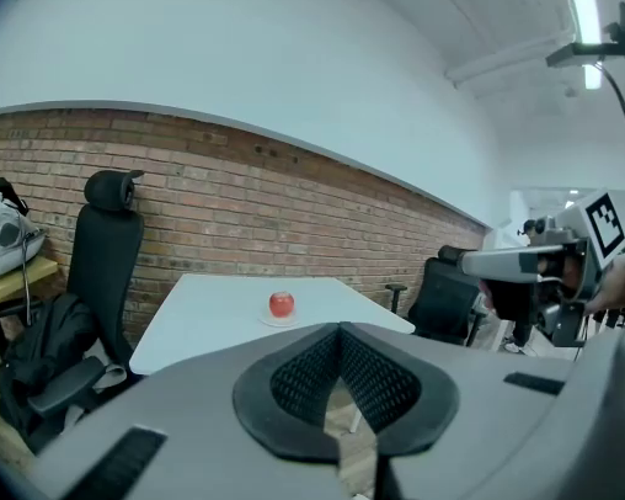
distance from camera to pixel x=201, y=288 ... 26.7 inches.
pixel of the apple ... x=282, y=303
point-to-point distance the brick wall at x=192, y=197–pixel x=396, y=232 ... 49.5 inches.
